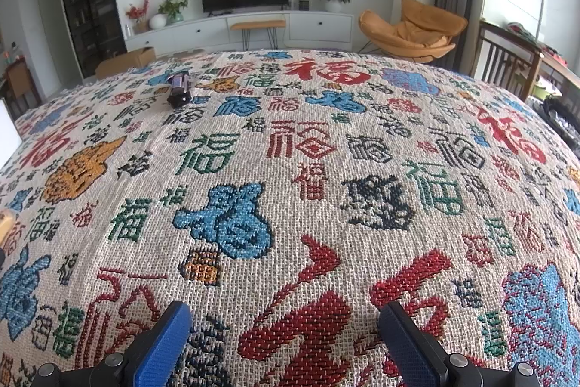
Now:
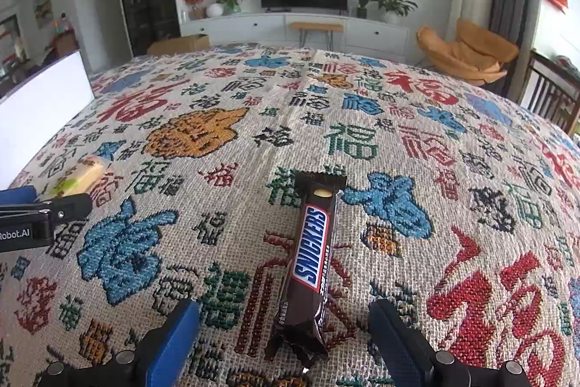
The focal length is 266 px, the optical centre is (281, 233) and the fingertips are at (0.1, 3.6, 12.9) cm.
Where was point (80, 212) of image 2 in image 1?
out of view
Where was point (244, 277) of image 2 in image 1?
[80, 312]
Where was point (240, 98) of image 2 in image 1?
[125, 126]
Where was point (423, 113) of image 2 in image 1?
[313, 100]
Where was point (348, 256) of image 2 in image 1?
[162, 288]
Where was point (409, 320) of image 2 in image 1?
[214, 358]
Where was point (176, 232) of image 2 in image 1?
[47, 275]
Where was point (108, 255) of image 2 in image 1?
[11, 299]
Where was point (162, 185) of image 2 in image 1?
[46, 231]
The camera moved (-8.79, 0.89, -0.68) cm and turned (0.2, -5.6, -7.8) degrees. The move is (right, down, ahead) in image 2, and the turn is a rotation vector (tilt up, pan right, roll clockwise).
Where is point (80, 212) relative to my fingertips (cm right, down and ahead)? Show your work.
Match in image 1: out of view, so can't triangulate
Estimated depth ≈ 15.6 cm
Right of the camera ≈ -14.9 cm
Down from the camera ≈ -1.5 cm
Offset = (right, down, depth) - fingertips = (-14.9, -1.5, 15.6) - (0.1, 3.6, 12.9) = (-15.0, -5.1, 2.7) cm
If I closed now, would that point be between the fingertips? no
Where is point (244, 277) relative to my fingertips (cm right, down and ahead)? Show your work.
Match in image 1: (80, 312)
Lens distortion: too large to triangulate
Estimated depth ≈ 13.0 cm
Right of the camera = (x - centre x) · depth / focal length = (244 - 281) · 13.0 / 266 = -1.8 cm
Down from the camera = (y - centre y) · depth / focal length = (277 - 233) · 13.0 / 266 = 2.2 cm
Offset = (right, down, depth) - fingertips = (-1.8, 2.2, 13.0) - (0.1, 3.6, 12.9) = (-1.9, -1.4, 0.1) cm
If I closed now, would that point be between the fingertips? maybe
